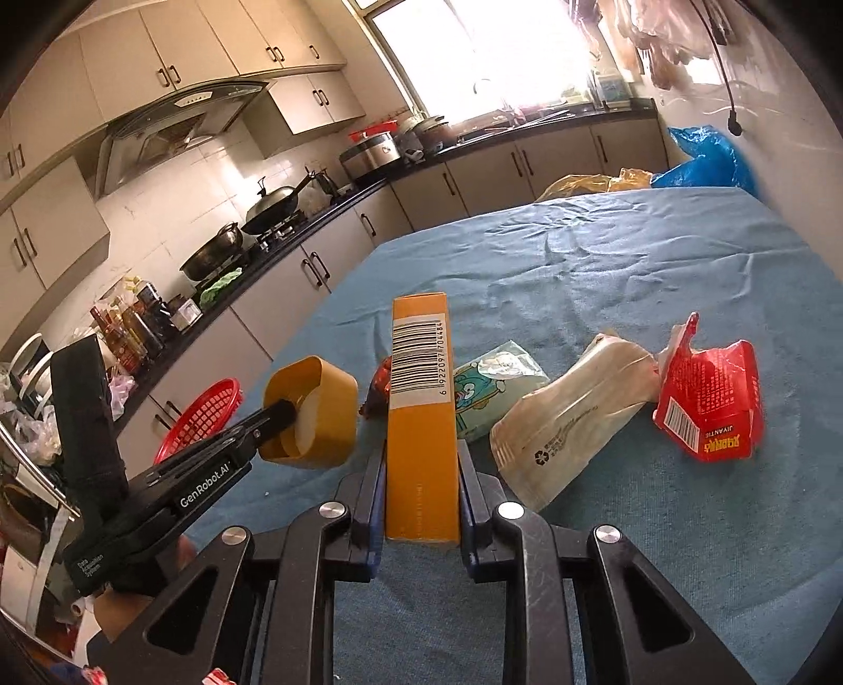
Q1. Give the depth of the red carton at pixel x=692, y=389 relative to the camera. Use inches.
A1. 4.8 in.

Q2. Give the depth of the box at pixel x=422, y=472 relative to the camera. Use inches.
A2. 3.8 in.

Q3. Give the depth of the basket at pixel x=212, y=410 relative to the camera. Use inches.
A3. 18.6 in.

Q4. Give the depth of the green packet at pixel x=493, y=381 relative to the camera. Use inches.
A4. 7.4 in.

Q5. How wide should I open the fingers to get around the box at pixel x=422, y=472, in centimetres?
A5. 2.2 cm.

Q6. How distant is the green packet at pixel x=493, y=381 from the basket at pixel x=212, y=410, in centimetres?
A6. 49.1 cm.

